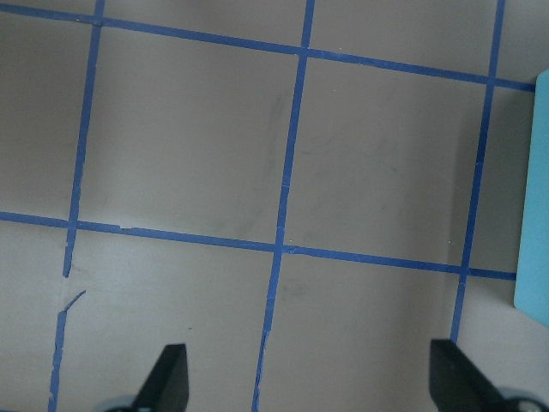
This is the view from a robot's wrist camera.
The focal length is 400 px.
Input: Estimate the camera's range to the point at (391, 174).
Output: Roughly 49.1 centimeters
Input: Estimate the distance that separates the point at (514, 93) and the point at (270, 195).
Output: Roughly 32.9 centimeters
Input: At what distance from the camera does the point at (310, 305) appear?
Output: Roughly 49.3 centimeters
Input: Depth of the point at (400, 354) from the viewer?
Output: Roughly 50.4 centimeters
